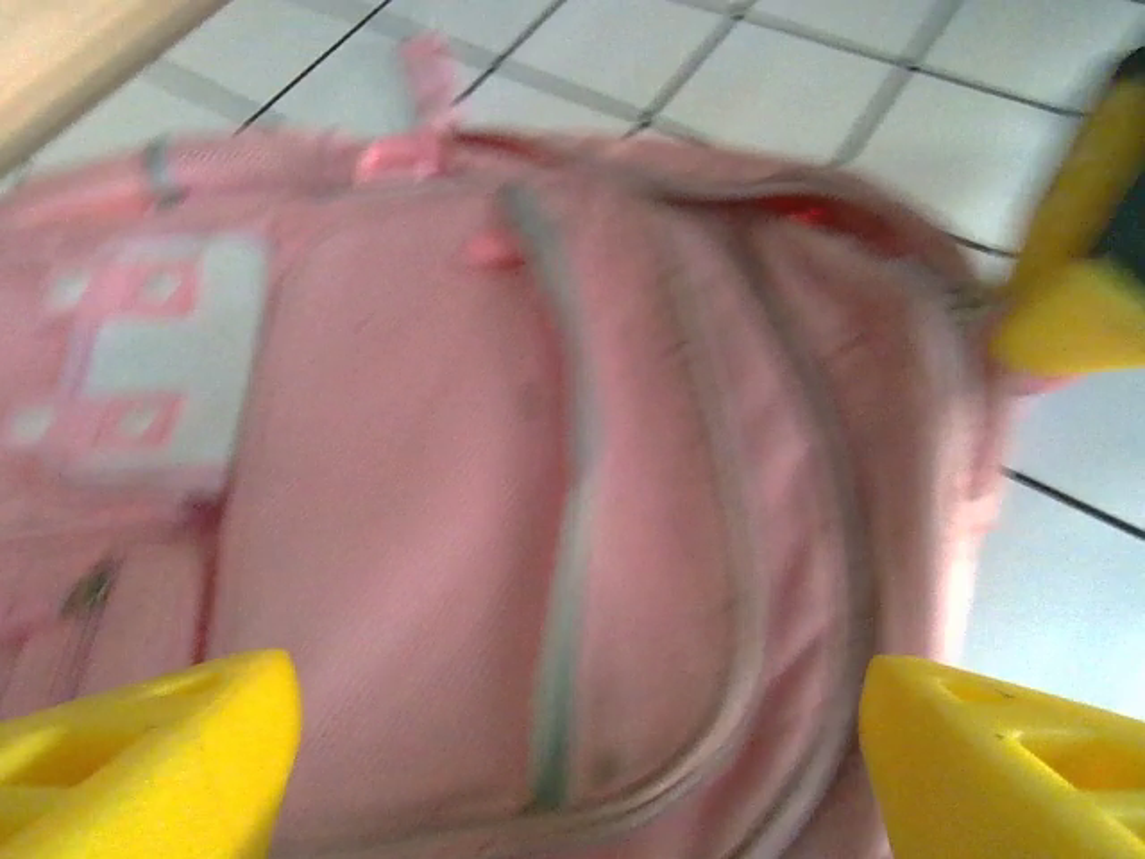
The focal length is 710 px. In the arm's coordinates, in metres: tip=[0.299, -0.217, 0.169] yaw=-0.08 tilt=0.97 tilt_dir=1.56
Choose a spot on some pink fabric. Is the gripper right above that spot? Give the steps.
Pink fabric: at (539, 448)
Where the gripper would land: (615, 755)
Error right in the image ~ -0.021 m
Error up in the image ~ 0.089 m
Image right, in the arm's axes = (cos(yaw), sin(yaw)) = (cos(-0.08), sin(-0.08)) = (0.997, -0.080)
Image up, in the arm's axes = (-sin(yaw), cos(yaw)) = (0.080, 0.997)
Move = error right * image right + error up * image up = -0.021 * (0.997, -0.080) + 0.089 * (0.080, 0.997) = (-0.014, 0.090) m
New position = tip + move = (0.299, -0.217) + (-0.014, 0.090) = (0.285, -0.127) m
Distance to move = sqrt((-0.014)**2 + 0.090**2) = 0.091 m
Lined up (within 0.02 m)? 0.091 >= 0.02, so no
